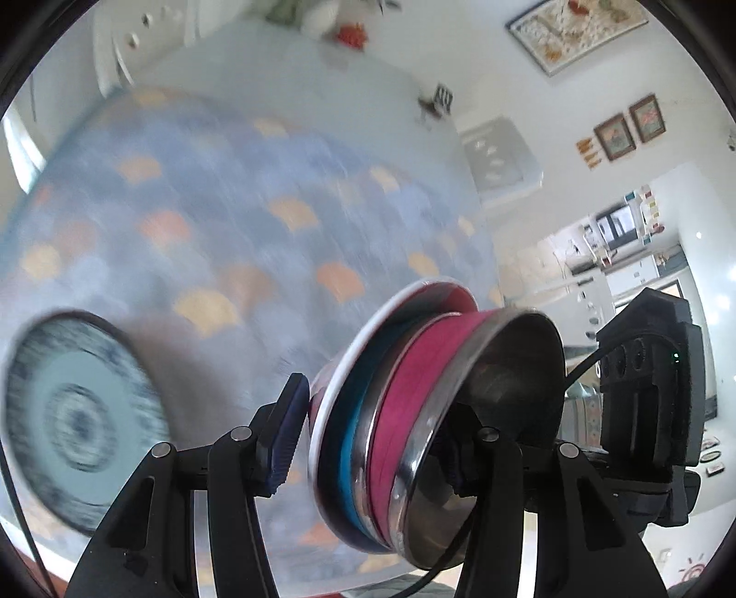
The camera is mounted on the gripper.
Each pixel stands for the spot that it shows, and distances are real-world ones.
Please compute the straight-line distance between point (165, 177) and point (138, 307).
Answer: 14.3 cm
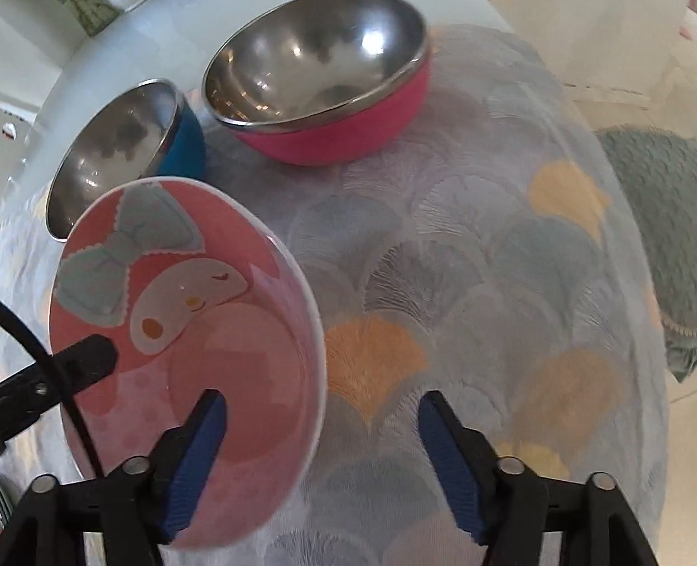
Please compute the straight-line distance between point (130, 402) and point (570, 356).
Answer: 22.1 cm
